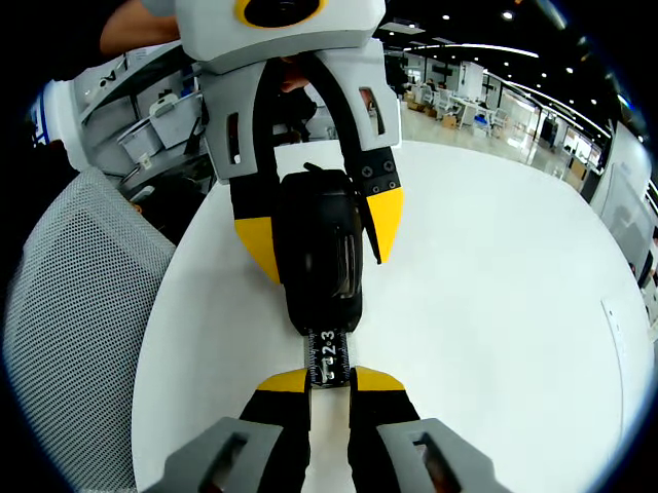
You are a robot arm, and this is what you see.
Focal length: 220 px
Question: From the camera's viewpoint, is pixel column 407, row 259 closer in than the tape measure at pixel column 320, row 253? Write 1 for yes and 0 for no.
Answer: 0

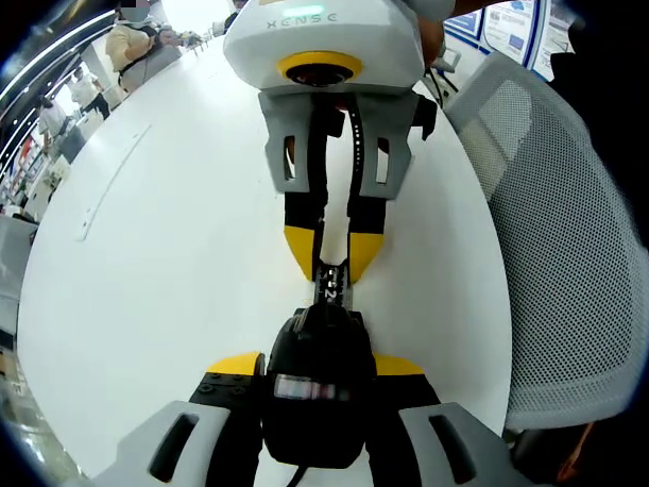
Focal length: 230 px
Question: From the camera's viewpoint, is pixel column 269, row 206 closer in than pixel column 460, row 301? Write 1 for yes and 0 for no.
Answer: 0

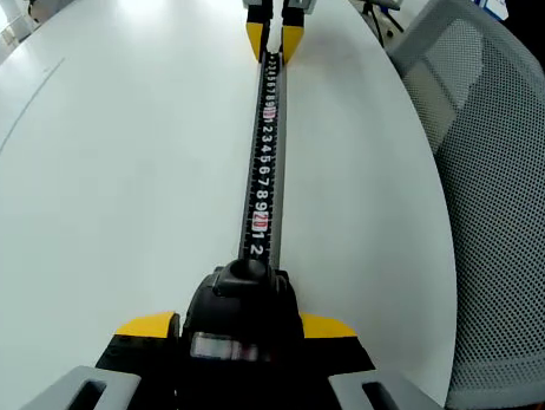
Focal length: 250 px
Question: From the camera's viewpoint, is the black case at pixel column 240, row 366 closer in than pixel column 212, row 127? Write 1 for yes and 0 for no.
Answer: 1

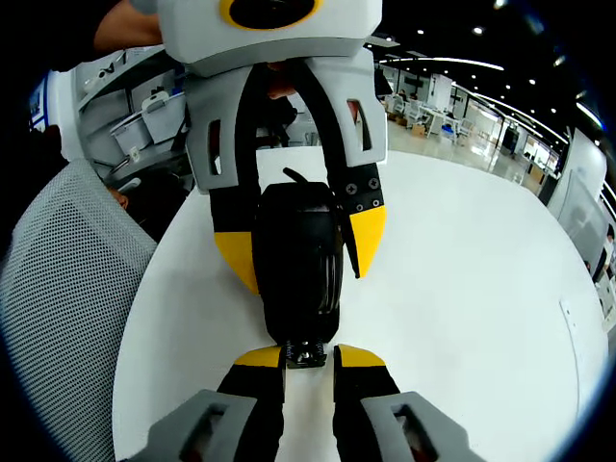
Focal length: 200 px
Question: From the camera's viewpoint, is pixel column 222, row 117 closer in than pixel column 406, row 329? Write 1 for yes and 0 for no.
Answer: 1

